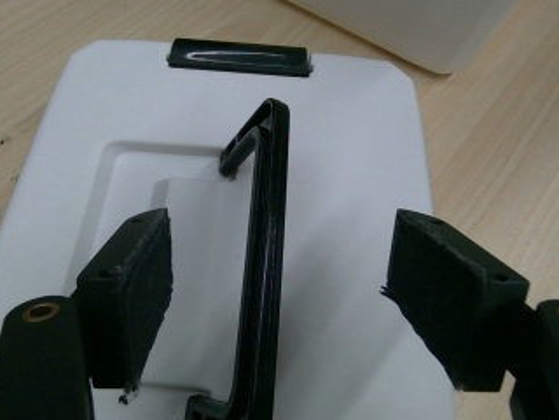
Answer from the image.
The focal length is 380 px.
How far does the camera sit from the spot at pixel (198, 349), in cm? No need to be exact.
13 cm

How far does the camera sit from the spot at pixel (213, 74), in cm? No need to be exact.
18 cm

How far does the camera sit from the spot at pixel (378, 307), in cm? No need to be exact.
15 cm

